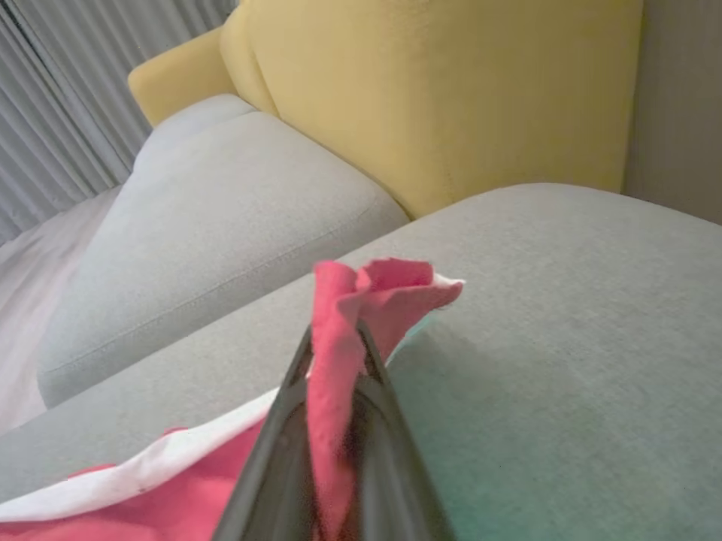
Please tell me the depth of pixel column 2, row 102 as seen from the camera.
Along the camera's viewing axis, pixel column 2, row 102 is 252.1 cm out.
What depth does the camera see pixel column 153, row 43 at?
Pixel column 153, row 43 lies at roughly 274.3 cm from the camera.
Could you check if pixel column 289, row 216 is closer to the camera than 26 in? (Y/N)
Y
